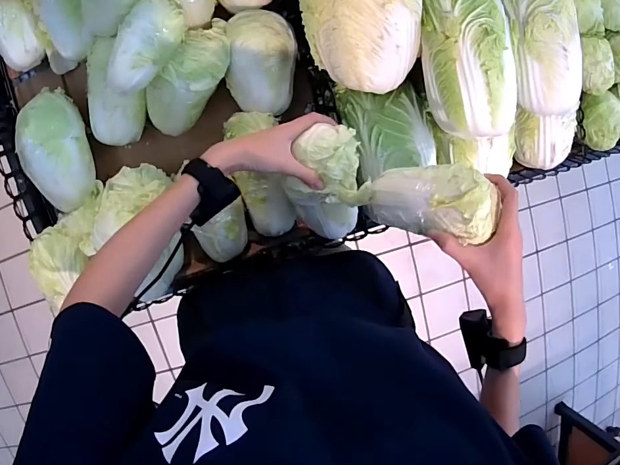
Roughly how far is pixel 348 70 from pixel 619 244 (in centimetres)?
207.8

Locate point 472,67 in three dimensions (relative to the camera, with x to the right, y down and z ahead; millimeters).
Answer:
(203, -210, 449)

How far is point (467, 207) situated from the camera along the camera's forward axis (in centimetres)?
40.1

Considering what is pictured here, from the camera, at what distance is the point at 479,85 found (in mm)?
460

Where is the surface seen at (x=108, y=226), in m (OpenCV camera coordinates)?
(-0.268, -0.012, 0.493)

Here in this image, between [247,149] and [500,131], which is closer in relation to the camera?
[247,149]

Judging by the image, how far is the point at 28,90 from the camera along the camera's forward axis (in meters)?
0.537

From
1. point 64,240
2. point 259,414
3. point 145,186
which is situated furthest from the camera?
point 145,186

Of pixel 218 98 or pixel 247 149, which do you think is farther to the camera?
pixel 218 98

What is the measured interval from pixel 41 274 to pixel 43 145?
19.1 cm

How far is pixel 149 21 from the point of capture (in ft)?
1.393

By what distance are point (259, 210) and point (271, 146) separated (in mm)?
171

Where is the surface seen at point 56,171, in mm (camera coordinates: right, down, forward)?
(-372, -96, 509)

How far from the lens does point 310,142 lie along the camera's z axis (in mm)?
496

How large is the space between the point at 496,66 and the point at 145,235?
0.461m

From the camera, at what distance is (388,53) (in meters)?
0.452

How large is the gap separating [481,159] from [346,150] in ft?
0.878

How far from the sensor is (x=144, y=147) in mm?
627

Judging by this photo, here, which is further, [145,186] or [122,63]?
[145,186]

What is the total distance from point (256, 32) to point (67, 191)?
0.360 metres

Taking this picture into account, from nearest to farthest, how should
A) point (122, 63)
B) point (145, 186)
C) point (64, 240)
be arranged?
point (122, 63) → point (64, 240) → point (145, 186)

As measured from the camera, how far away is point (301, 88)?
0.651 m

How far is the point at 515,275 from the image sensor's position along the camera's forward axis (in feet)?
1.288
